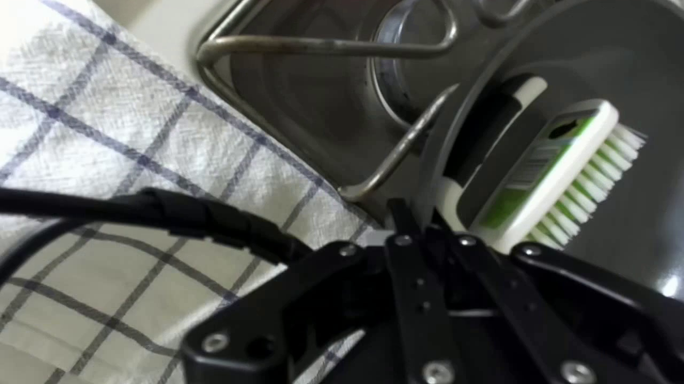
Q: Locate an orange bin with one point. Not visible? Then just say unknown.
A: unknown
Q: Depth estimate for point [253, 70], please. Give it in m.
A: 0.203 metres
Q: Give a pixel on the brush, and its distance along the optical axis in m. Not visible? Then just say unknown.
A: [544, 170], 0.180 metres
